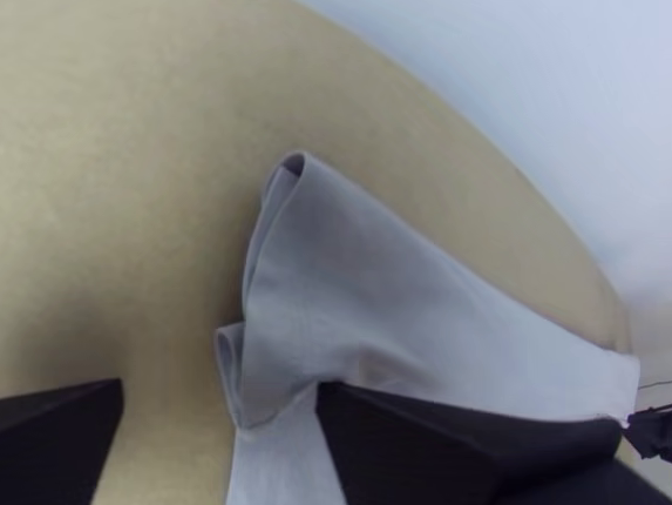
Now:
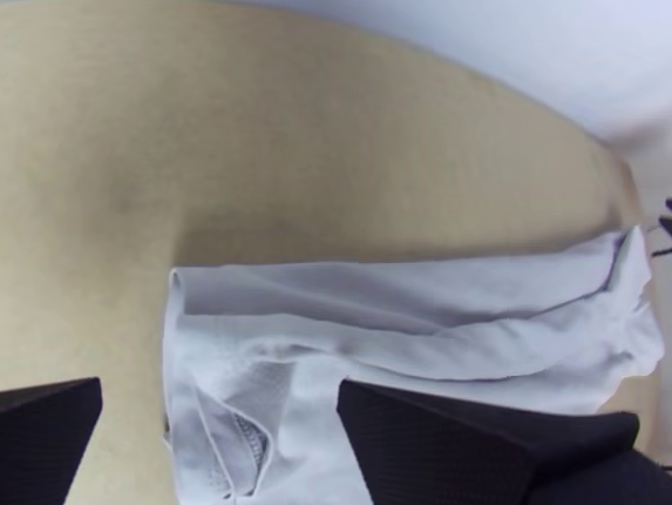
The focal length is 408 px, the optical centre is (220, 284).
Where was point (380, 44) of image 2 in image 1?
[451, 112]
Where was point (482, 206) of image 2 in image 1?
[515, 271]
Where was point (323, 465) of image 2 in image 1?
hidden
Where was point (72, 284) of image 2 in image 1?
[169, 149]
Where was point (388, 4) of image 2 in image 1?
[463, 83]
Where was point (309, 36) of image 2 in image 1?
[400, 80]
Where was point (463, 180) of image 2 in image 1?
[503, 242]
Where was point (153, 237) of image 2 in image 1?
[257, 149]
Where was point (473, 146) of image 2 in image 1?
[512, 221]
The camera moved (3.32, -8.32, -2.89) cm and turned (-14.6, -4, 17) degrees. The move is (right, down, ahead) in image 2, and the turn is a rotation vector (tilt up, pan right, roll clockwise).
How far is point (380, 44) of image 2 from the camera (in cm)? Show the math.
In image 1: (451, 112)
Lens distortion: too large to triangulate
Estimated depth ≈ 24.5 cm
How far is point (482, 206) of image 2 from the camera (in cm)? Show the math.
In image 1: (515, 271)
Lens distortion: too large to triangulate
Estimated depth ≈ 25.1 cm
